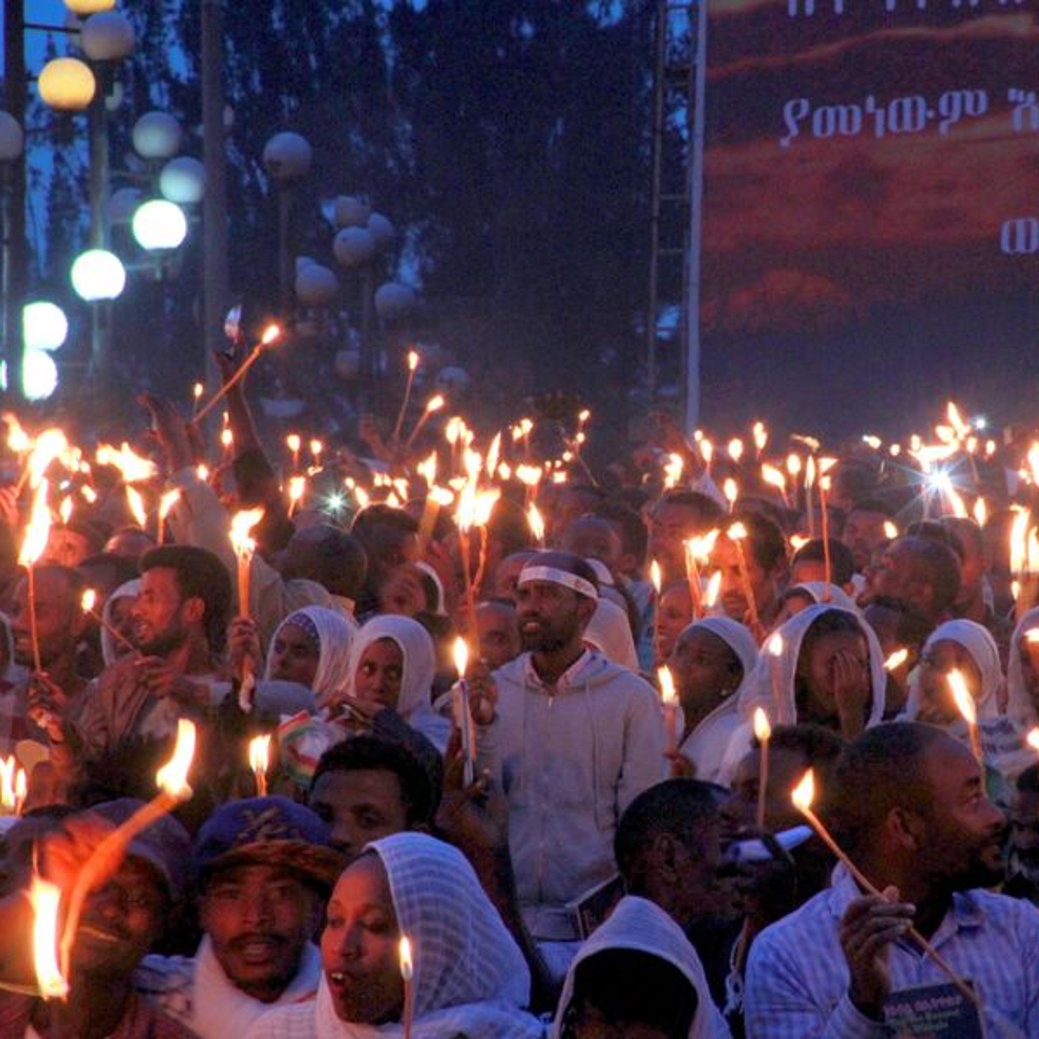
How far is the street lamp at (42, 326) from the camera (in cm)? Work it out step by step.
Edges: (47, 301), (48, 352)
Real size ~ 30.6 cm
Size in pixels = sqrt((48 - 47)**2 + (352 - 301)**2) = 51 px
Focal length ~ 2490 px
Depth = focal length * real size / size in pixels = 2490 * 30.6 / 51 = 1494.0 cm
